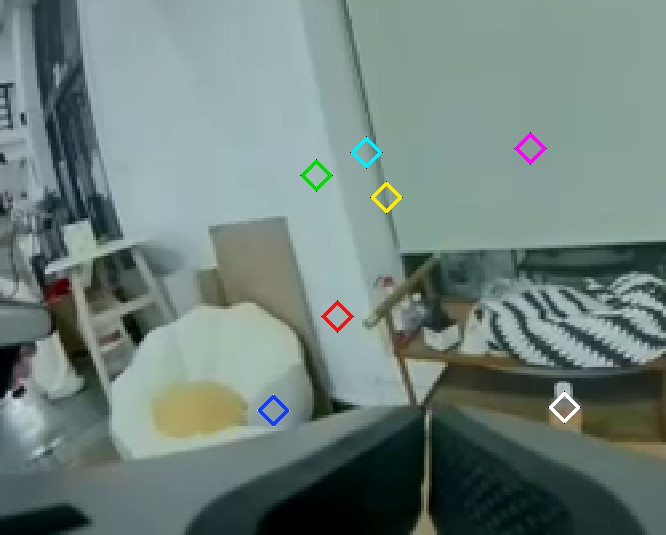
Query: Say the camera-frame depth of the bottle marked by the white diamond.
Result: The camera is separated from the bottle marked by the white diamond by 63 cm.
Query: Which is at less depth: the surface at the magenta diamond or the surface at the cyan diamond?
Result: The surface at the magenta diamond and the surface at the cyan diamond differ in depth, and the closer of them is the surface at the magenta diamond.
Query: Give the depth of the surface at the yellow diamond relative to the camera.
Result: The surface at the yellow diamond appears at a camera distance of 147 cm.
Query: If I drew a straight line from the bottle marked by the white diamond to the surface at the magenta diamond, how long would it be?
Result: The distance of the bottle marked by the white diamond from the surface at the magenta diamond is about 77 cm.
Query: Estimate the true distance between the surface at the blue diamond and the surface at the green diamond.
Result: Measured in 3D, the distance from the surface at the blue diamond to the surface at the green diamond is 94 cm.
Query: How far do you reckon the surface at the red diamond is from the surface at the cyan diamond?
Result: The 3D distance between the surface at the red diamond and the surface at the cyan diamond comes to 68 cm.
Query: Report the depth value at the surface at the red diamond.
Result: The surface at the red diamond sits 161 cm from the camera.
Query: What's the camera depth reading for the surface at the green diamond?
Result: The camera depth at the surface at the green diamond is 138 cm.
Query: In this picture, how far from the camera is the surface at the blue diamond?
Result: From the viewpoint of this photo, the surface at the blue diamond is 156 cm away.
